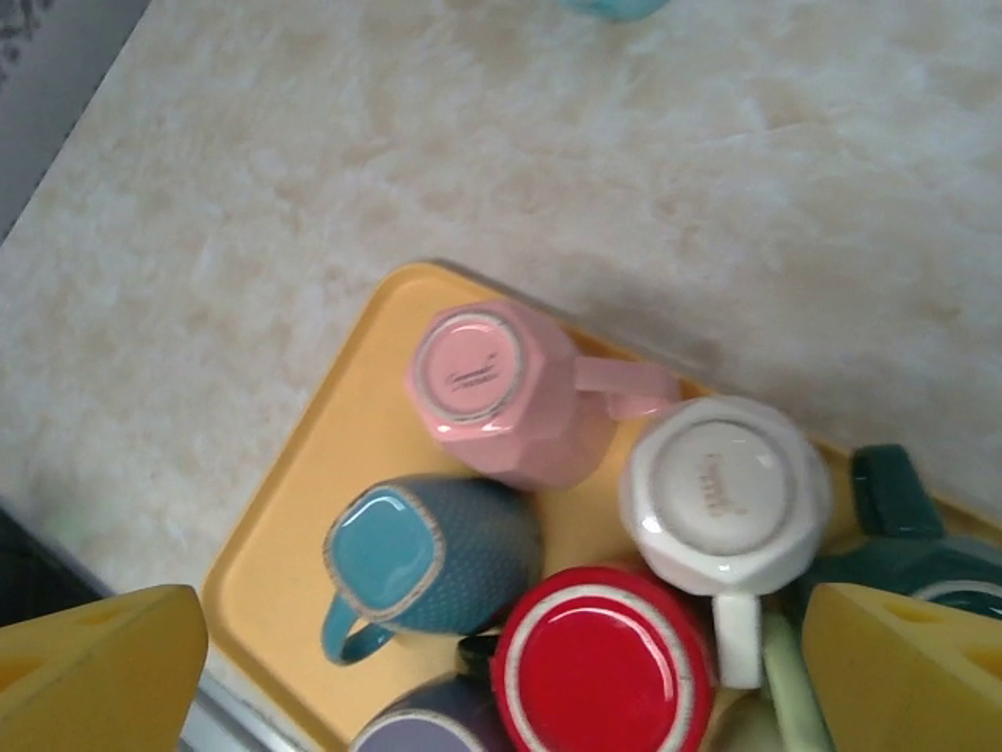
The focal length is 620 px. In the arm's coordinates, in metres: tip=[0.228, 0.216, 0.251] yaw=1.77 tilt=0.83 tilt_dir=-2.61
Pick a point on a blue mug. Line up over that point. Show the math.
Blue mug: pixel (450, 713)
Where the gripper would land: (638, 597)
Error right in the image: about -0.077 m
Error up in the image: about -0.043 m
Image right, in the arm's axes = (cos(yaw), sin(yaw)) = (cos(1.77), sin(1.77)) = (-0.198, 0.980)
Image up, in the arm's axes = (-sin(yaw), cos(yaw)) = (-0.980, -0.198)
Move = error right * image right + error up * image up = -0.077 * (-0.198, 0.980) + (-0.043) * (-0.980, -0.198) = (0.057, -0.067) m
Target = tip + move = (0.228, 0.216) + (0.057, -0.067) = (0.285, 0.149) m
Distance to move = sqrt(0.057^2 + (-0.067)^2) = 0.088 m
Lined up before the move (within 0.02 m)? 0.088 >= 0.02, so no
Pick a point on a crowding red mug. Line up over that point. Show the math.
Crowding red mug: pixel (600, 665)
Where the gripper would land: (638, 597)
Error right in the image: about -0.016 m
Error up in the image: about -0.023 m
Image right, in the arm's axes = (cos(yaw), sin(yaw)) = (cos(1.77), sin(1.77)) = (-0.198, 0.980)
Image up, in the arm's axes = (-sin(yaw), cos(yaw)) = (-0.980, -0.198)
Move = error right * image right + error up * image up = -0.016 * (-0.198, 0.980) + (-0.023) * (-0.980, -0.198) = (0.026, -0.011) m
Target = tip + move = (0.228, 0.216) + (0.026, -0.011) = (0.254, 0.205) m
Distance to move = sqrt(0.026^2 + (-0.011)^2) = 0.028 m
Lined up before the move (within 0.02 m)? 0.028 >= 0.02, so no
